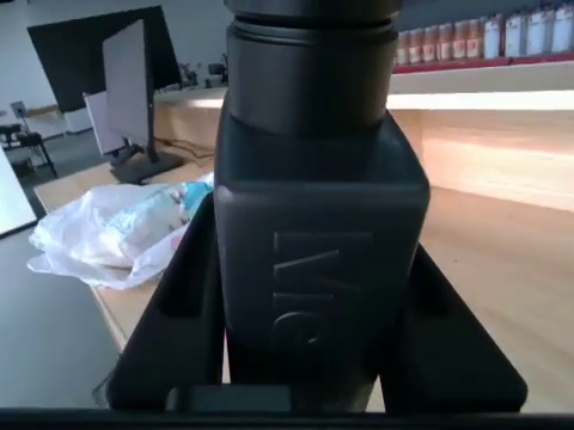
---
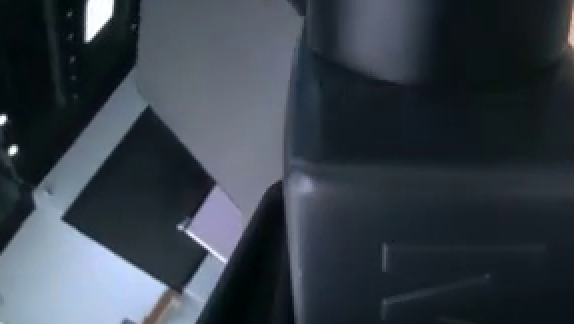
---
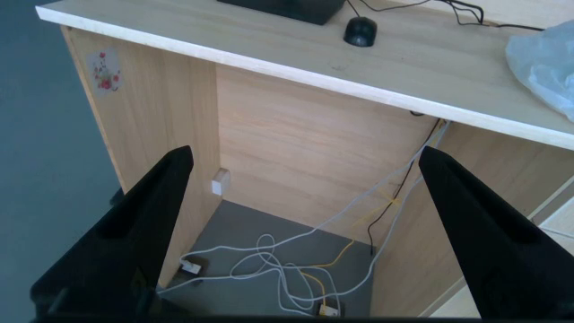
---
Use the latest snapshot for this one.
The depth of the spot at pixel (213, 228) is 120 cm.
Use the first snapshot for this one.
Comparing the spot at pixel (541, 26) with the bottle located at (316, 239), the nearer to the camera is the bottle located at (316, 239).
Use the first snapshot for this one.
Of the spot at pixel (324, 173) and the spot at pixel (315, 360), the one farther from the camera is the spot at pixel (315, 360).
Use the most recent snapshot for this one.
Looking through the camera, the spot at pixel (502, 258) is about 8 cm away.
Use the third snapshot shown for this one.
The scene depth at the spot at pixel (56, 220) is 121 cm.
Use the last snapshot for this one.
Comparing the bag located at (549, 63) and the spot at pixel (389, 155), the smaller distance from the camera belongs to the bag located at (549, 63).
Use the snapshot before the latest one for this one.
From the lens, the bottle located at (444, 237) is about 6 cm away.
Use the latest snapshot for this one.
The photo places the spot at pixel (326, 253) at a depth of 117 cm.
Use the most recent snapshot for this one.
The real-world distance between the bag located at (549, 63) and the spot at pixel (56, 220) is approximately 158 cm.
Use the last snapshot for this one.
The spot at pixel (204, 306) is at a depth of 101 cm.
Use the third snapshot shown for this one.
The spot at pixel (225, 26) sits 45 cm from the camera.
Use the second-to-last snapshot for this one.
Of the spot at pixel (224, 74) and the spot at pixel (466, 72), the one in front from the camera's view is the spot at pixel (466, 72).
